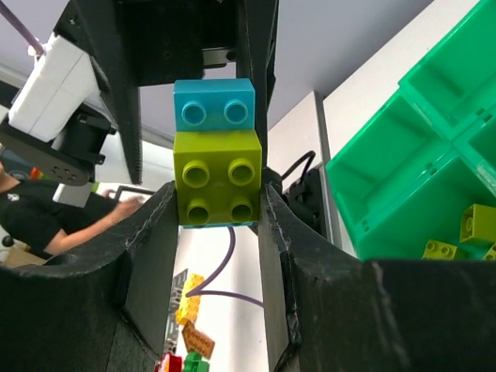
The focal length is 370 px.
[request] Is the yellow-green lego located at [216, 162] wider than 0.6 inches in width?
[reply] Yes.
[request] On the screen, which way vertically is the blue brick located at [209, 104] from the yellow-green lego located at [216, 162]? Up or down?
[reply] Up.
